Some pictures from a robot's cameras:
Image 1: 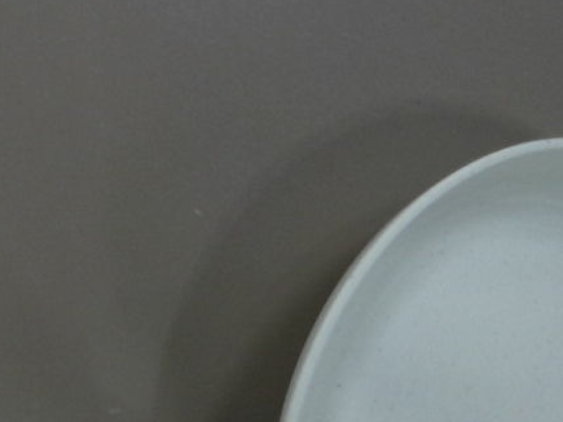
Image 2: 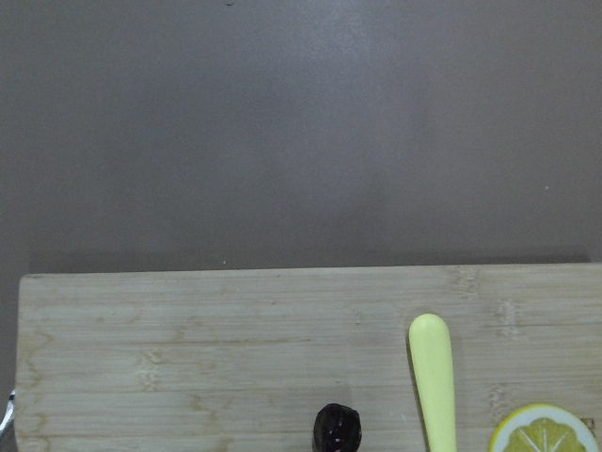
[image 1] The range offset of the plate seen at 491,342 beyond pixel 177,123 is 3 cm.
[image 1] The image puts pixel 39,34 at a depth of 15 cm.
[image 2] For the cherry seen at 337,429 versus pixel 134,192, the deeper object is pixel 134,192.
